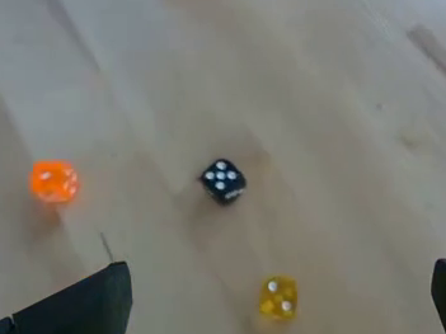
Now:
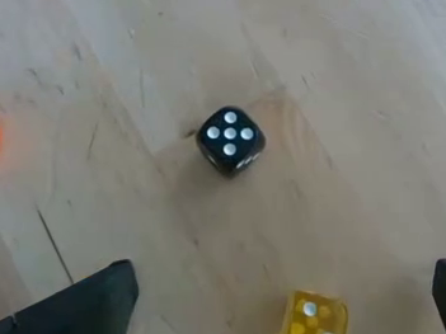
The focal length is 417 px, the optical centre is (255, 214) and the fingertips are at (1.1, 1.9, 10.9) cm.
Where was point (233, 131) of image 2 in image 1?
[222, 174]
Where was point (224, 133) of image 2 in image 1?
[216, 176]
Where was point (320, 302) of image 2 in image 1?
[280, 281]
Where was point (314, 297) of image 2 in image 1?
[276, 278]
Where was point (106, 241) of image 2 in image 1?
[143, 252]
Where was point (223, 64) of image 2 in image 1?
[219, 131]
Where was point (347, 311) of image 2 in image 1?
[296, 284]
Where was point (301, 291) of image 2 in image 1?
[271, 277]
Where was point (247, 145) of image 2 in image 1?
[232, 183]
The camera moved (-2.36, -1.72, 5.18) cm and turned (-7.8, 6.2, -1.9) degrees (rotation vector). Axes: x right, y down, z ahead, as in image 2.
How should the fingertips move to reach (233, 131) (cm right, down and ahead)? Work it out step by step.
Match in image 1: (222, 174)
Lens distortion: small
Without the rotation = (222, 174) rotated by (7.8, -6.2, 1.9) degrees = (177, 113)
Disparity in x = 177 - 233 = -56 px
Pixels from centre = 177 - 255 = -78 px
Depth = (focal length · move right - pixels from centre · move ahead) / disparity = (417 · (-2.36) - (-78) · 5.18) / (-56) = (-984.12 - (-404.04)) / (-56) = -580.08 / (-56) = 10.4 cm
Right of the camera = (x - centre x) · depth / focal length = (233 - 255) · 10.4 / 417 = -0.5 cm
Down from the camera = (y - centre y) · depth / focal length = (131 - 214) · 10.4 / 417 = -2.1 cm
From the fingertips = (right, down, depth) - fingertips = (-0.5, -2.1, 10.4) - (1.1, 1.9, 10.9) = (-1.6, -4.0, -0.5) cm
Between the fingers? no
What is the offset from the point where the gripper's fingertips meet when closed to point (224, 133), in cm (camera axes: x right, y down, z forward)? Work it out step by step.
Match in image 1: (216, 176)
Lens distortion: small
Without the rotation = (216, 176) rotated by (7.8, -6.2, 1.9) degrees = (171, 114)
Disparity in x = 171 - 224 = -53 px
Pixels from centre = 171 - 255 = -84 px
Depth = (focal length · move right - pixels from centre · move ahead) / disparity = (417 · (-2.36) - (-84) · 5.18) / (-53) = (-984.12 - (-435.12)) / (-53) = -549 / (-53) = 10.4 cm
Right of the camera = (x - centre x) · depth / focal length = (224 - 255) · 10.4 / 417 = -0.8 cm
Down from the camera = (y - centre y) · depth / focal length = (133 - 214) · 10.4 / 417 = -2.0 cm
From the fingertips = (right, down, depth) - fingertips = (-0.8, -2.0, 10.4) - (1.1, 1.9, 10.9) = (-1.9, -3.9, -0.5) cm
Between the fingers? no
